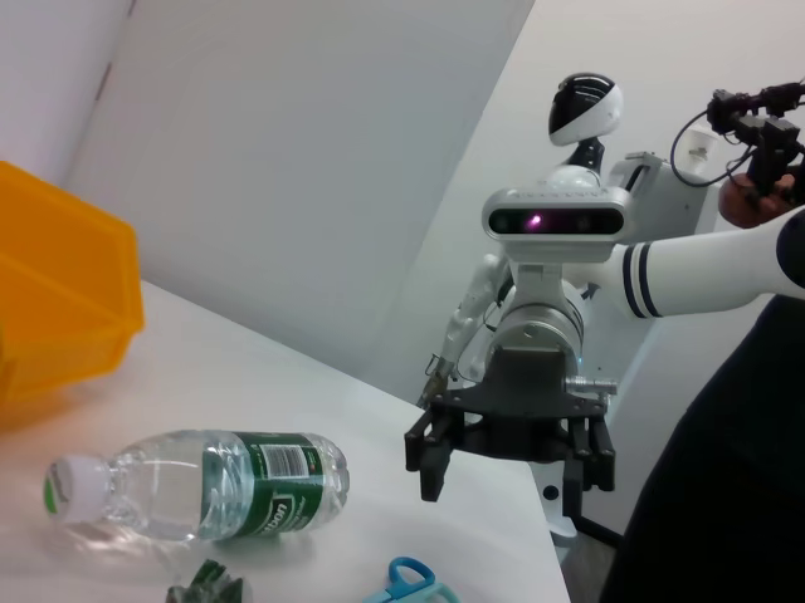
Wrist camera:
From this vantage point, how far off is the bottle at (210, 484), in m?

Roughly 0.411 m.

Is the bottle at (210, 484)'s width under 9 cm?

Yes

